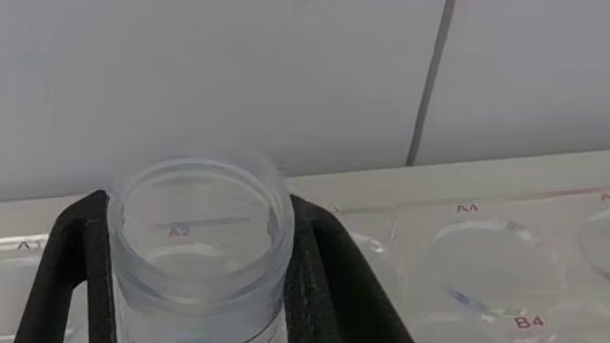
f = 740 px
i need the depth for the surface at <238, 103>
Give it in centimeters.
29.8 centimeters

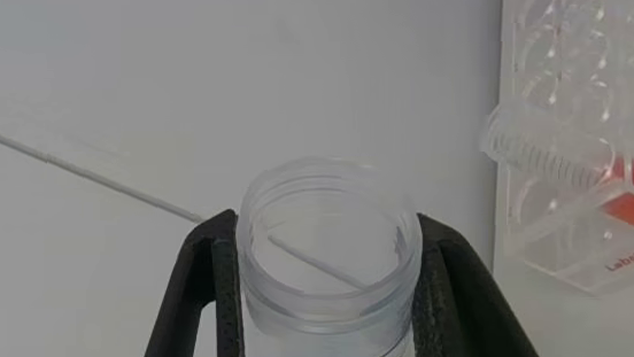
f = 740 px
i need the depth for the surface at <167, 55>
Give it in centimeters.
48.2 centimeters

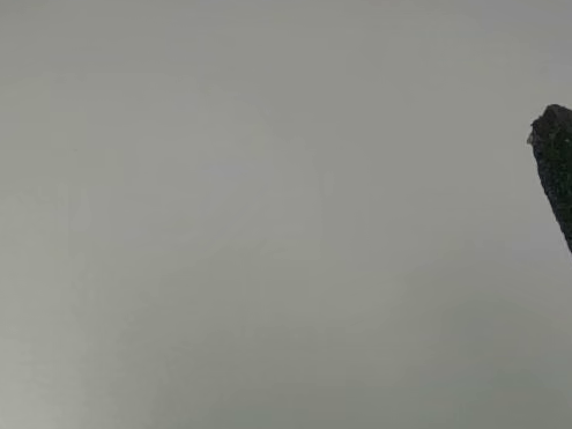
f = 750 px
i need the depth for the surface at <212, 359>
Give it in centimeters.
24.2 centimeters

